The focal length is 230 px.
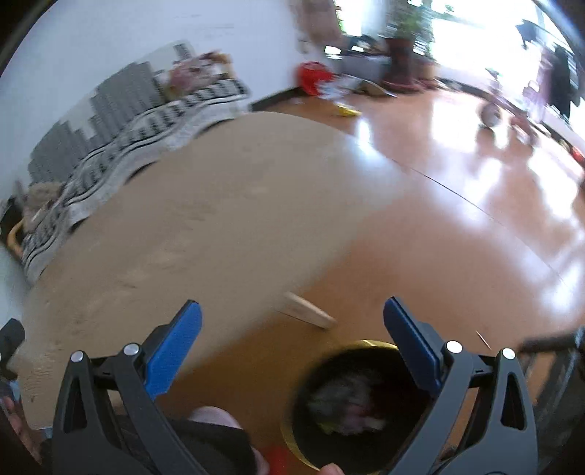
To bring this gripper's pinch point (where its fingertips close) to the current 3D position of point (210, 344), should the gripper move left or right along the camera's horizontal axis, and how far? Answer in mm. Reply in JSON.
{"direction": "left", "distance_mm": 77}

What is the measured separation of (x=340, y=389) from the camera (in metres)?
0.443

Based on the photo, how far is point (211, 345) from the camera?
179 millimetres

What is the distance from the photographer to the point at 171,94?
105.0cm

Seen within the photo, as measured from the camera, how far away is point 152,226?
0.312m

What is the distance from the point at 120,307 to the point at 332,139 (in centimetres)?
41.6

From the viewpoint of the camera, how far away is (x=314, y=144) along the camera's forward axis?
1.141ft

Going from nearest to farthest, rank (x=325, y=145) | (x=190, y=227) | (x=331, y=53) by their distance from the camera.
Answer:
(x=190, y=227) < (x=325, y=145) < (x=331, y=53)

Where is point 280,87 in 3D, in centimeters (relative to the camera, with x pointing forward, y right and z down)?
(177.1, -11.8, -144.6)

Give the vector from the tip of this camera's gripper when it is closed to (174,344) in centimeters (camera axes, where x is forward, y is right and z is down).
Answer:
(-5.3, -5.0, 0.7)

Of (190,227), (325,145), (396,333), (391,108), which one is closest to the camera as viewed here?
(396,333)

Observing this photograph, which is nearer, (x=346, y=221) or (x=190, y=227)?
(x=346, y=221)

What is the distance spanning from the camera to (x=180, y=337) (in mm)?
83

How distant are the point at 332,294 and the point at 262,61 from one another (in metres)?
1.977

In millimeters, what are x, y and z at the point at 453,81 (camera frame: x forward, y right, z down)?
(1660, 1936, -1918)

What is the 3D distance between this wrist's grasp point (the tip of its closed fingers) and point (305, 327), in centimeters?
54.4

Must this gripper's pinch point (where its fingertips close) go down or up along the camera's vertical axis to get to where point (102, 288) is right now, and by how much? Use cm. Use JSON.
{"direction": "down", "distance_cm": 4.1}

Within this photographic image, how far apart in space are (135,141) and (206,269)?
0.947m

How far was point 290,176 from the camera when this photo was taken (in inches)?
12.02

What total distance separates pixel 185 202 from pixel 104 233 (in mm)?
235

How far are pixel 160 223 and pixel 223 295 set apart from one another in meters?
0.192

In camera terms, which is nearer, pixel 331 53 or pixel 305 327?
pixel 305 327

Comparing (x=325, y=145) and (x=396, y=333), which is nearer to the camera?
(x=396, y=333)

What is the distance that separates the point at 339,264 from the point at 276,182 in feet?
1.597

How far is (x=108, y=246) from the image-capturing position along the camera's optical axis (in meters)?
0.319

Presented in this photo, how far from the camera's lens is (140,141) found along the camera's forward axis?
2.528 ft

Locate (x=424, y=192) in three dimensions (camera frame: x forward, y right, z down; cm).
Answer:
(84.2, 56.8, -20.6)
